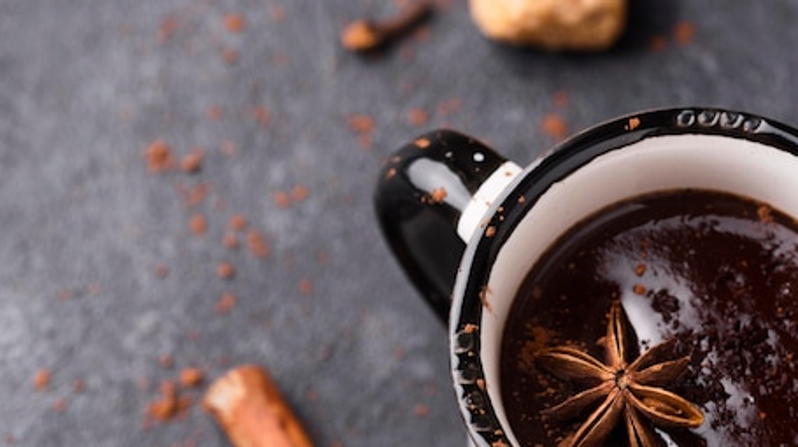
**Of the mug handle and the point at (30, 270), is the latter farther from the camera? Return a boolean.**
true

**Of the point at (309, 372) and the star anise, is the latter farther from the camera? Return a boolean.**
false

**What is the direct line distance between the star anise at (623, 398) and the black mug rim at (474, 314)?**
2.9 cm

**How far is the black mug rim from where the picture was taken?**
35.8 cm

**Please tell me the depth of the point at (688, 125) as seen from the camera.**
36.6 cm

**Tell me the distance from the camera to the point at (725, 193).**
37.7 cm

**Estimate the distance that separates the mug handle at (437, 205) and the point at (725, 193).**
5.0 cm

